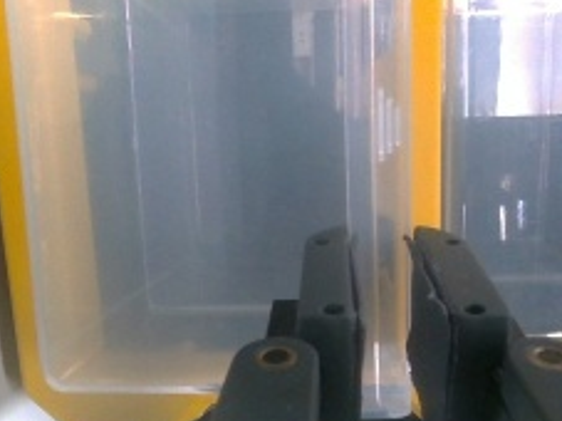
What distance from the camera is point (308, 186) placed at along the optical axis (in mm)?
134

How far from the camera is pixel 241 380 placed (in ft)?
0.215

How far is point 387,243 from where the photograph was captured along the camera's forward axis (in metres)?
0.097

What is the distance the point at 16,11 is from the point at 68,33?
1.0cm

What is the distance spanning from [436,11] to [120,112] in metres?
0.076

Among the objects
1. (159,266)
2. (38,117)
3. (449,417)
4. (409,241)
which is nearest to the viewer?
(449,417)

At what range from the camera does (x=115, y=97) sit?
133mm

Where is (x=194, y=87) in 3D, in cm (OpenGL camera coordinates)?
(-2.0, 2.9, -13.3)

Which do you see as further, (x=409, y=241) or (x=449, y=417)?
(x=409, y=241)

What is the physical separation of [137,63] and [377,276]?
0.076 metres

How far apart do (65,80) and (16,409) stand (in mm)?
91

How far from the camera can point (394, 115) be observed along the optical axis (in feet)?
0.311

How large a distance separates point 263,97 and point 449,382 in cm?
8.2

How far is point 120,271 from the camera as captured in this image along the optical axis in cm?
14.2

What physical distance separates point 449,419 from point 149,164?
94 millimetres

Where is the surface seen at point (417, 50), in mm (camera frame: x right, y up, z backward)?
(27, 31, -106)

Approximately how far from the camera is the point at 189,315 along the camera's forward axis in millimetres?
140

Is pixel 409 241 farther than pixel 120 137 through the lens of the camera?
No

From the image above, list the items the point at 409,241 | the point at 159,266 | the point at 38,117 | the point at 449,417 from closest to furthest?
the point at 449,417 < the point at 409,241 < the point at 38,117 < the point at 159,266

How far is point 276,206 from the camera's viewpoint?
0.446 ft

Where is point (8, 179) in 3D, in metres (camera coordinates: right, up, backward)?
(-0.062, 0.007, -0.130)

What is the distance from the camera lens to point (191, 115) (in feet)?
0.441

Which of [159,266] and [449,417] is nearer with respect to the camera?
[449,417]
